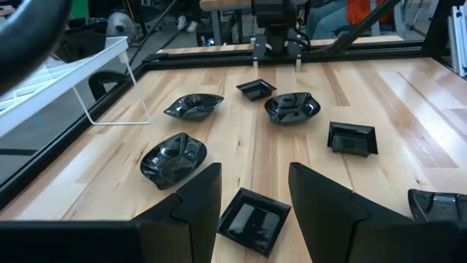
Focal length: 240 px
[INFO] wrist image vertical delta from the gripper axis to the square plate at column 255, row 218 (mm; positive means up): -116
[INFO] the square plate approach depth from the jaw tips (mm): 110
